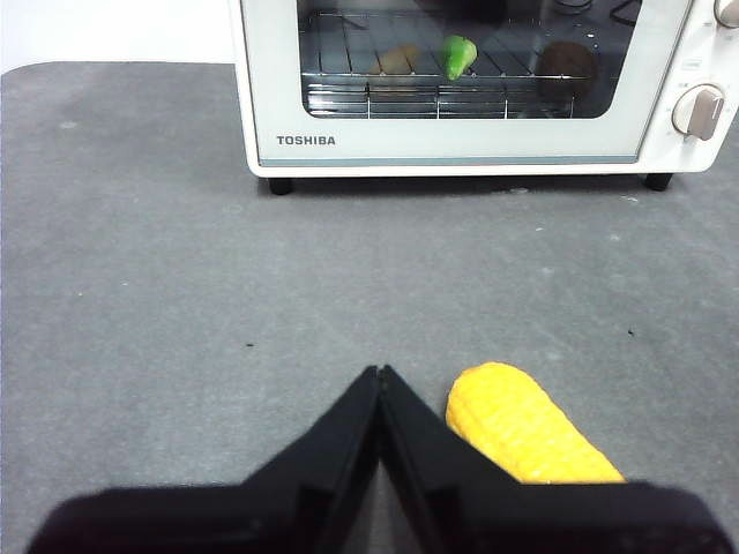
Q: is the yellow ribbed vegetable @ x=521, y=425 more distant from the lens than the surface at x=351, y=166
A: Nope.
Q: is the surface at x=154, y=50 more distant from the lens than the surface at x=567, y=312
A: Yep.
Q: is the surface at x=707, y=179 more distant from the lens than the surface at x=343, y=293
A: Yep.
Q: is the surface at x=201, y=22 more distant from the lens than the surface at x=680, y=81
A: Yep.
